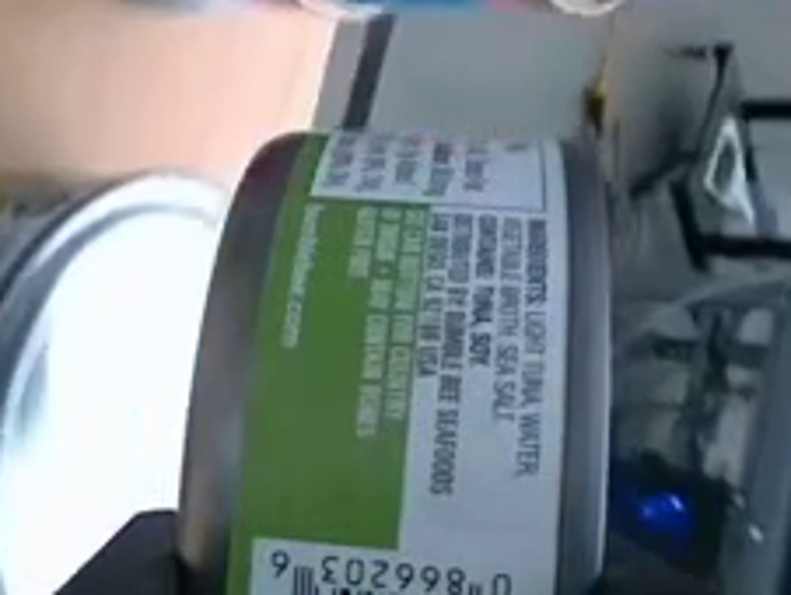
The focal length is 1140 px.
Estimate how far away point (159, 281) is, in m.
0.176
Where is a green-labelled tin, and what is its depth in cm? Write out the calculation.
Pixel: (390, 435)
Opposite edges: (179, 503), (591, 541)
Span in pixels = √((591 − 179)² + (541 − 503)²) = 414 px
Real span ≈ 3.2 cm
Distance from the camera = focal length × real span / span in pixels = 1140 × 3.2 / 414 = 8.8 cm
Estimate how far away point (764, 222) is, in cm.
327.3
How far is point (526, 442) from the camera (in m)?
0.086
